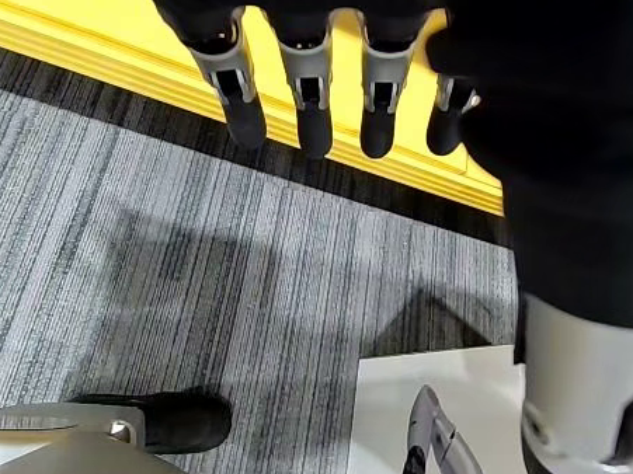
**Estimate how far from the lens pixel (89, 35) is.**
Looks like 412mm.

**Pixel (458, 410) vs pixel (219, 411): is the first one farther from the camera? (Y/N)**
N

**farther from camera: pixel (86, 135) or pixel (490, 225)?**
Pixel (490, 225), I'd say.

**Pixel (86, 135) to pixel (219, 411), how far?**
Approximately 394mm.

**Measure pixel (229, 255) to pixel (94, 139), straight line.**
I get 228mm.

